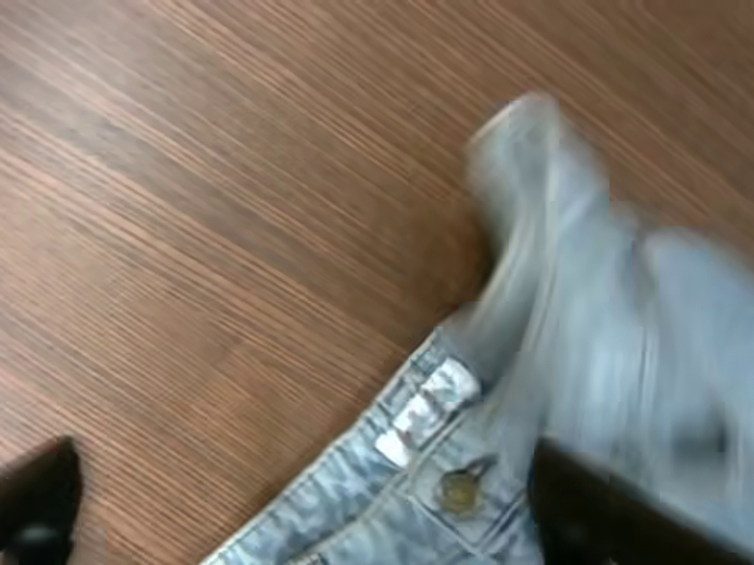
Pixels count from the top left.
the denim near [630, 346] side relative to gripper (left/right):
Right.
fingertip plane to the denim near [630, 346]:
0.114 metres.
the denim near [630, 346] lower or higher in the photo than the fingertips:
Higher.
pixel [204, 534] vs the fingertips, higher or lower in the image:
Lower.
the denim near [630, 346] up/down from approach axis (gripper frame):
0.048 metres down.
